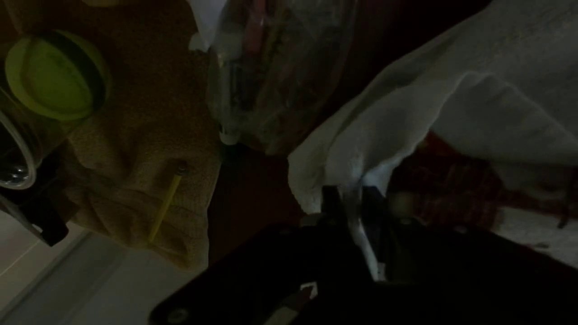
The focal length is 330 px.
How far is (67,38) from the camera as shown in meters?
0.232

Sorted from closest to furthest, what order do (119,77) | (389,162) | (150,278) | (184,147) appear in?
(389,162) → (119,77) → (184,147) → (150,278)

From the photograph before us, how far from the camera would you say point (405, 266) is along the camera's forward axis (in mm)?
109

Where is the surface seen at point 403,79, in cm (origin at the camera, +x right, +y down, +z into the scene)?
(6.4, -4.8, 18.7)

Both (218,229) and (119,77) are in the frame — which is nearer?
(119,77)

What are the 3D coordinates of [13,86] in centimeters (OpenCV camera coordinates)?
(-18.3, -5.2, 21.9)

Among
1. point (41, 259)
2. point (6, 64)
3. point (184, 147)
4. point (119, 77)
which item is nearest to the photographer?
point (6, 64)

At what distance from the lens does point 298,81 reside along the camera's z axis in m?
0.200

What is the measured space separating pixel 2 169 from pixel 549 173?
332mm

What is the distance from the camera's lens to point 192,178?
0.327 metres

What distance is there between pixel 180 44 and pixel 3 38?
180 mm

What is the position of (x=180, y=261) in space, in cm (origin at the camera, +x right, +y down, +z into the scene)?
(-14.5, 12.7, 43.7)

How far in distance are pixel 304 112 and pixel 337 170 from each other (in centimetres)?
6.2

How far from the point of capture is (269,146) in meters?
0.239

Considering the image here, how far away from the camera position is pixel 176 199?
36.2 cm

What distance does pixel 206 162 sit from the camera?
0.997 ft

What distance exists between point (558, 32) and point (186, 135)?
25.5 cm

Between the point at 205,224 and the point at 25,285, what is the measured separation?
4.804ft

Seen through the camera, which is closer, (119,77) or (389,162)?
(389,162)

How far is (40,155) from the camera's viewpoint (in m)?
0.204

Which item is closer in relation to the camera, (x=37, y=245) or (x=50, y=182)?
(x=50, y=182)

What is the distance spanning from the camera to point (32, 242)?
1.524 meters

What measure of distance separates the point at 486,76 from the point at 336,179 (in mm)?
86
